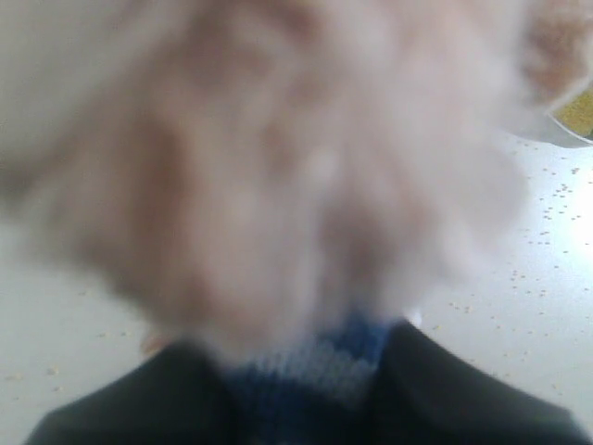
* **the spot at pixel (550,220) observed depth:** 320 millimeters
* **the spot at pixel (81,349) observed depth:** 201 millimeters
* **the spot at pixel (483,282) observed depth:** 294 millimeters
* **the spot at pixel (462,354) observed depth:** 285 millimeters
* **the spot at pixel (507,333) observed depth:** 300 millimeters
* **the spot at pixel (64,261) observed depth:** 195 millimeters
